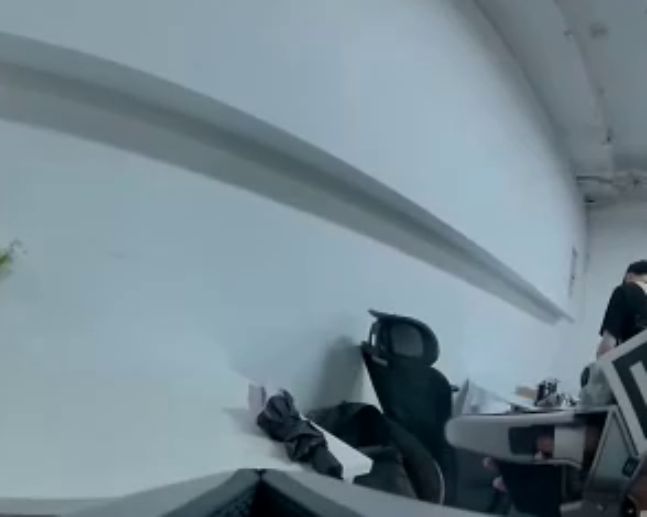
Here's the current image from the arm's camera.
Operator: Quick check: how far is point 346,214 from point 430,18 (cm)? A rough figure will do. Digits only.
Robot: 115
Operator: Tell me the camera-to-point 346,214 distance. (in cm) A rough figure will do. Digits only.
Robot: 129
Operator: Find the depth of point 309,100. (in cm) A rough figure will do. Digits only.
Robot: 99
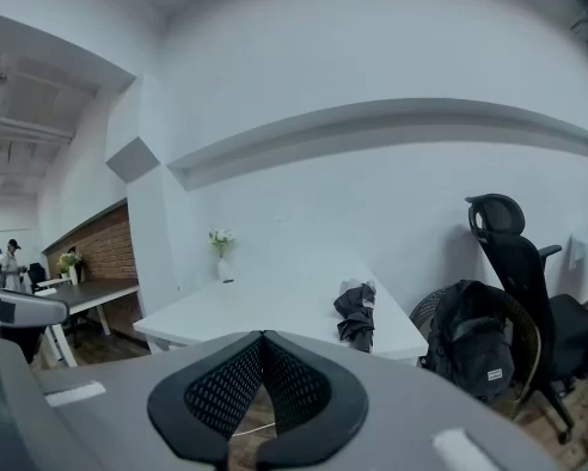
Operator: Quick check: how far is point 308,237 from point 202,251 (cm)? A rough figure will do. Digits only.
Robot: 63
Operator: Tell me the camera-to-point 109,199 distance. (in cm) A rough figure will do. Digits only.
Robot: 103
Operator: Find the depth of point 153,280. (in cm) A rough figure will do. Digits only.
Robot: 88
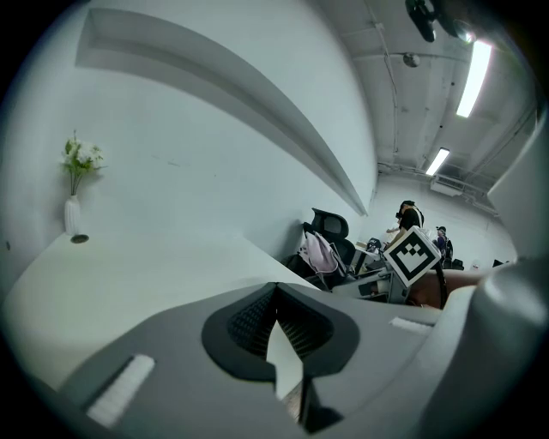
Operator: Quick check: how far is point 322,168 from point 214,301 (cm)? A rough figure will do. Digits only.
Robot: 126
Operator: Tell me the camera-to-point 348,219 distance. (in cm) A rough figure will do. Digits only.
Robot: 228
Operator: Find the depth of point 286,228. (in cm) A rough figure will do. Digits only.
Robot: 96
